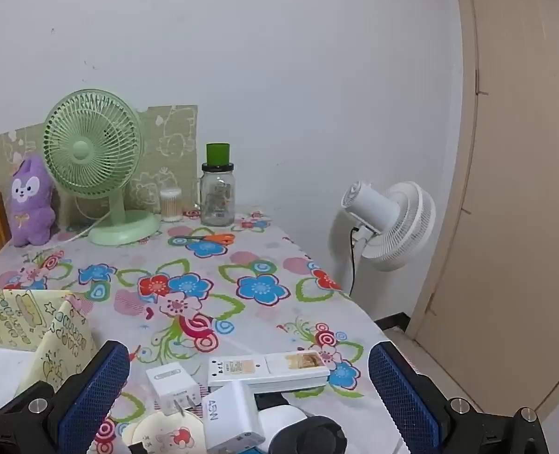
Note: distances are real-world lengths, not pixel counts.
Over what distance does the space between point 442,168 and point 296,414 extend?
1.204 metres

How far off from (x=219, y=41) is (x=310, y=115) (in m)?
0.332

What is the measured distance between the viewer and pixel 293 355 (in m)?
0.282

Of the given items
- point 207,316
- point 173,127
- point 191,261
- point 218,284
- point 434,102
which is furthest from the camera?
point 434,102

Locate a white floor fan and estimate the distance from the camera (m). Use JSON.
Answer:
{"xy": [391, 223], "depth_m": 0.788}

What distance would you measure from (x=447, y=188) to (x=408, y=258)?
1.981ft

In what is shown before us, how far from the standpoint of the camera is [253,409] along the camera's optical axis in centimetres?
20.0

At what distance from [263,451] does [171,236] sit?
487 mm

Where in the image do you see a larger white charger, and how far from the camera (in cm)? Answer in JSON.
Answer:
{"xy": [233, 418], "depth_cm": 18.5}

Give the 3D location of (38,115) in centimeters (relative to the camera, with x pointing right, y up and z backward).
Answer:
(-58.2, 30.8, -48.9)

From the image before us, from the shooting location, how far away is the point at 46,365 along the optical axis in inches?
5.99

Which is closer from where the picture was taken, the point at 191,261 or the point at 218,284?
the point at 218,284

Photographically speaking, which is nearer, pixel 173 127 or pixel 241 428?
pixel 241 428

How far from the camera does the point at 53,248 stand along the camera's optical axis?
1.606 ft

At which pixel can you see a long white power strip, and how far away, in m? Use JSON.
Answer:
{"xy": [270, 369], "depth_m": 0.256}

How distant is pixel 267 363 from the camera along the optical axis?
0.874 ft

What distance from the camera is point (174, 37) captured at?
1.872 ft

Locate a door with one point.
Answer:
(531, 176)

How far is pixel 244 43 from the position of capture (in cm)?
64.4

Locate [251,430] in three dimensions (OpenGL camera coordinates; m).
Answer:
(-0.018, -0.150, -0.173)

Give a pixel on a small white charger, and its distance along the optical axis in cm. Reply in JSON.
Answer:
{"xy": [172, 383], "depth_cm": 21.7}

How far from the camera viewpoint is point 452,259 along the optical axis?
3.670ft
